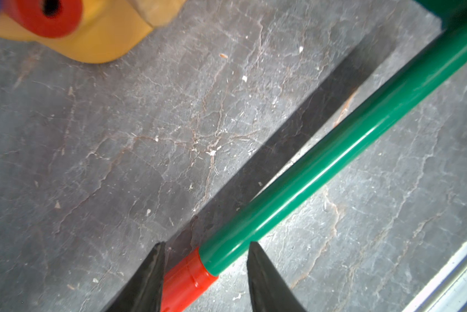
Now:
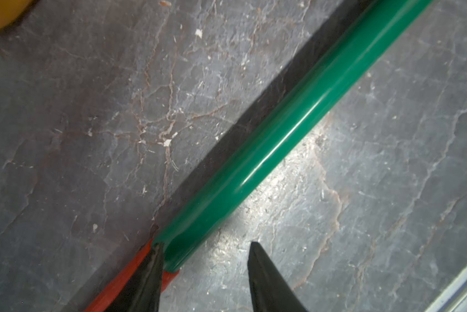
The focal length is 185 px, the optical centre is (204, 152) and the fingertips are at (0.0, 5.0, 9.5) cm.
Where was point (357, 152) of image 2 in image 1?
[352, 176]
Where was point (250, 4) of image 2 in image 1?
[282, 64]
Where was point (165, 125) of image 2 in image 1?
[213, 140]
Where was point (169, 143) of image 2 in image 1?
[214, 153]
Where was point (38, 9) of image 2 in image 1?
[134, 49]
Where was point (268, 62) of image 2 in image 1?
[291, 104]
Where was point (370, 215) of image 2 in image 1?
[360, 227]
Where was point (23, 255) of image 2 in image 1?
[88, 228]
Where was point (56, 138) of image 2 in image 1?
[131, 140]
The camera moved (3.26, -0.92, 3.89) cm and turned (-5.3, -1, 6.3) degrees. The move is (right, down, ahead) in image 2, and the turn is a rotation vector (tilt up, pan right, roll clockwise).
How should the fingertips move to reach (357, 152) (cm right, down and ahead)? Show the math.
Match in image 1: (352, 176)
Lens distortion: small, but non-square pixels can throw off triangulation
Estimated depth ≈ 11.9 cm
Right of the camera = (x − centre x) × depth ÷ focal length = (357 − 204) × 11.9 ÷ 185 = 9.8 cm
Down from the camera = (y − centre y) × depth ÷ focal length = (152 − 152) × 11.9 ÷ 185 = 0.0 cm
Offset = (right, down, depth) − fingertips = (9.8, 0.0, 11.9) − (0.0, 5.0, 9.5) = (9.8, -5.0, 2.4) cm
Would closing now pinch that exact spot? no
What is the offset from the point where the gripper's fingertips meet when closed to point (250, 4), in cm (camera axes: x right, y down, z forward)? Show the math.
Match in image 1: (282, 64)
Lens distortion: small
With the camera's turn undone = (282, 64) rotated by (5.3, 1, -6.3) degrees = (278, 32)
Disparity in x = 278 − 250 = 28 px
Pixels from centre = 278 − 204 = 74 px
Depth = (focal length × move right − pixels from centre × move ahead) ÷ disparity = (185 × 3.26 − 74 × 3.89) ÷ 28 = (603.1 − 287.86) ÷ 28 = 315.24 ÷ 28 = 11.3 cm
Right of the camera ≈ 2.7 cm
Down from the camera ≈ -8.5 cm
Offset = (right, down, depth) − fingertips = (2.7, -8.5, 11.3) − (0.0, 5.0, 9.5) = (2.7, -13.5, 1.8) cm
Would closing now pinch that exact spot? no
